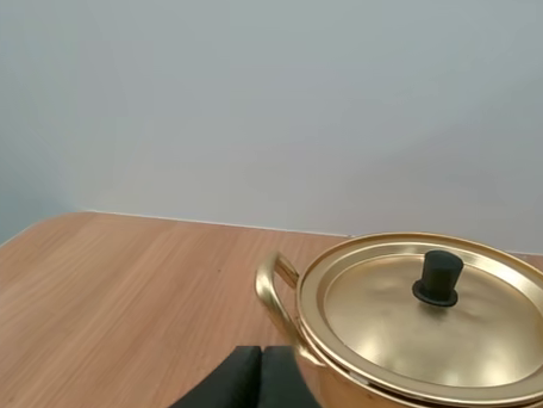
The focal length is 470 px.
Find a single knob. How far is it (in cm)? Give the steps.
Pixel: (437, 276)
Opposite edges: (433, 304), (443, 250)
Size in pixels = sqrt((443 - 433)^2 + (304 - 250)^2) = 55 px
Real size ≈ 3.1 cm
Distance from the camera = focal length * real size / size in pixels = 470 * 3.1 / 55 = 26.5 cm
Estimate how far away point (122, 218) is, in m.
0.51
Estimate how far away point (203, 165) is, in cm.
48.4
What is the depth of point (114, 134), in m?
0.48
